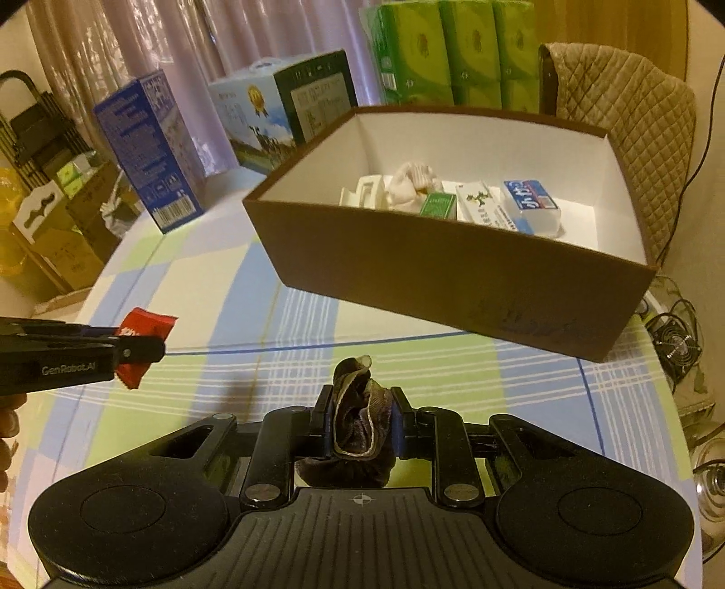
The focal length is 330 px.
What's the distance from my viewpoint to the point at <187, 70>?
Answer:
Approximately 111.0 centimetres
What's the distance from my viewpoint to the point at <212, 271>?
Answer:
Approximately 45.9 centimetres
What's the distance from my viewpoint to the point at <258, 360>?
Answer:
Approximately 34.6 centimetres
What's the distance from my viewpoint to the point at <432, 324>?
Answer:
Approximately 32.8 centimetres
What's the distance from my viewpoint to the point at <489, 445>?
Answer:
Approximately 8.2 centimetres
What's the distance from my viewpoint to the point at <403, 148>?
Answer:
Approximately 46.3 centimetres
